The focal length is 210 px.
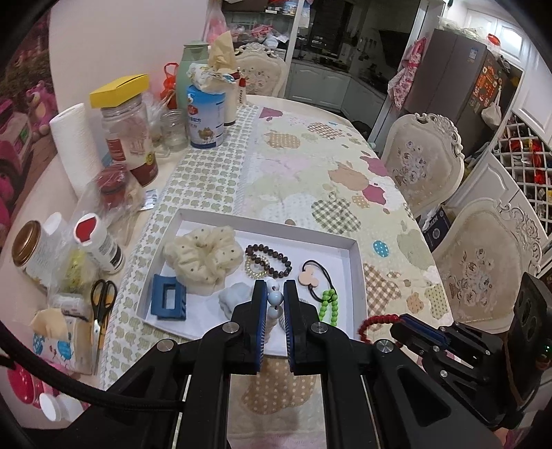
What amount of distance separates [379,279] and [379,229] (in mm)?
131

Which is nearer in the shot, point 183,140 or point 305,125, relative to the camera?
point 183,140

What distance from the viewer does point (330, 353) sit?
66 mm

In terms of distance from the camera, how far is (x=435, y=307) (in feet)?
1.138

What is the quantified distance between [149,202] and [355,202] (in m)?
0.477

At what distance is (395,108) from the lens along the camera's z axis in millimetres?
1575

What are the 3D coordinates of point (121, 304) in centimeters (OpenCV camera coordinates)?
(-24.6, 11.5, 25.9)

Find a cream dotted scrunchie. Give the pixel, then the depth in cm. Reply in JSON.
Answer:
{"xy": [204, 257], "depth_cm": 30.7}

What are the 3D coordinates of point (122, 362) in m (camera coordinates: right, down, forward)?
(-0.229, 0.194, 0.208)

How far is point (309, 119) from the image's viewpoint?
755 mm

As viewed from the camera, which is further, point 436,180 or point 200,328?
point 436,180

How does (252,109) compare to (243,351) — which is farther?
(252,109)

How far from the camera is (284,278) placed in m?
0.342

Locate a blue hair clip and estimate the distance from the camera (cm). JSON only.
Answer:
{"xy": [169, 302], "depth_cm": 28.4}

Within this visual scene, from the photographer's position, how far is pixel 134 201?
34.7cm

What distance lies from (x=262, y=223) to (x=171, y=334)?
0.237 metres

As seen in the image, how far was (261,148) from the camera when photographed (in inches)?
22.24

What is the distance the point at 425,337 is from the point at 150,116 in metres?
0.694

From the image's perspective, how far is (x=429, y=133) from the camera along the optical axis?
0.690 meters
